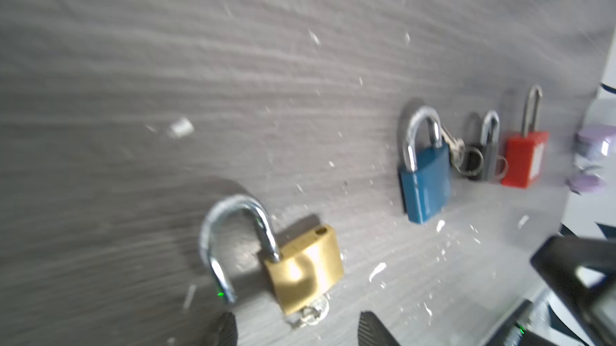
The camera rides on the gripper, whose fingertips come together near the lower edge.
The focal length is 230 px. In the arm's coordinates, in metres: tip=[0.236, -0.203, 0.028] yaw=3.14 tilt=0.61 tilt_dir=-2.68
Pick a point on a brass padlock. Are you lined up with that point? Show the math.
Brass padlock: pixel (303, 265)
Spot straight below the gripper: (282, 315)
Error right in the image ≈ 0.010 m
Error up in the image ≈ 0.020 m
Image right, in the arm's axes = (cos(yaw), sin(yaw)) = (cos(3.14), sin(3.14)) = (-1.000, 0.002)
Image up, in the arm's axes = (-sin(yaw), cos(yaw)) = (-0.002, -1.000)
Move = error right × image right + error up × image up = 0.010 × (-1.000, 0.002) + 0.020 × (-0.002, -1.000) = (-0.010, -0.020) m
Goal = tip + move = (0.236, -0.203) + (-0.010, -0.020) = (0.226, -0.223) m
Length of the move = √((-0.010)² + (-0.020)²) = 0.022 m
Lined up (within 0.02 m)? 0.022 ≥ 0.02, so no
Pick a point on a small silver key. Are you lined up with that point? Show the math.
Small silver key: pixel (308, 317)
Spot straight below the gripper: (282, 315)
Error right in the image ≈ 0.021 m
Error up in the image ≈ -0.016 m
Image right, in the arm's axes = (cos(yaw), sin(yaw)) = (cos(3.14), sin(3.14)) = (-1.000, 0.002)
Image up, in the arm's axes = (-sin(yaw), cos(yaw)) = (-0.002, -1.000)
Move = error right × image right + error up × image up = 0.021 × (-1.000, 0.002) + (-0.016) × (-0.002, -1.000) = (-0.021, 0.016) m
Goal = tip + move = (0.236, -0.203) + (-0.021, 0.016) = (0.215, -0.187) m
Length of the move = √((-0.021)² + 0.016²) = 0.026 m
Lined up (within 0.02 m)? 0.026 ≥ 0.02, so no
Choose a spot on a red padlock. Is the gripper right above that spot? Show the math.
Red padlock: pixel (524, 156)
Spot straight below the gripper: (282, 315)
Error right in the image ≈ 0.257 m
Error up in the image ≈ 0.057 m
Image right, in the arm's axes = (cos(yaw), sin(yaw)) = (cos(3.14), sin(3.14)) = (-1.000, 0.002)
Image up, in the arm's axes = (-sin(yaw), cos(yaw)) = (-0.002, -1.000)
Move = error right × image right + error up × image up = 0.257 × (-1.000, 0.002) + 0.057 × (-0.002, -1.000) = (-0.257, -0.056) m
Goal = tip + move = (0.236, -0.203) + (-0.257, -0.056) = (-0.021, -0.259) m
Length of the move = √((-0.257)² + (-0.056)²) = 0.263 m
Lined up (within 0.02 m)? 0.263 ≥ 0.02, so no
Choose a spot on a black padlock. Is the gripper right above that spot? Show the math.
Black padlock: pixel (481, 156)
Spot straight below the gripper: (282, 315)
Error right in the image ≈ 0.176 m
Error up in the image ≈ 0.060 m
Image right, in the arm's axes = (cos(yaw), sin(yaw)) = (cos(3.14), sin(3.14)) = (-1.000, 0.002)
Image up, in the arm's axes = (-sin(yaw), cos(yaw)) = (-0.002, -1.000)
Move = error right × image right + error up × image up = 0.176 × (-1.000, 0.002) + 0.060 × (-0.002, -1.000) = (-0.176, -0.060) m
Goal = tip + move = (0.236, -0.203) + (-0.176, -0.060) = (0.060, -0.263) m
Length of the move = √((-0.176)² + (-0.060)²) = 0.186 m
Lined up (within 0.02 m)? 0.186 ≥ 0.02, so no
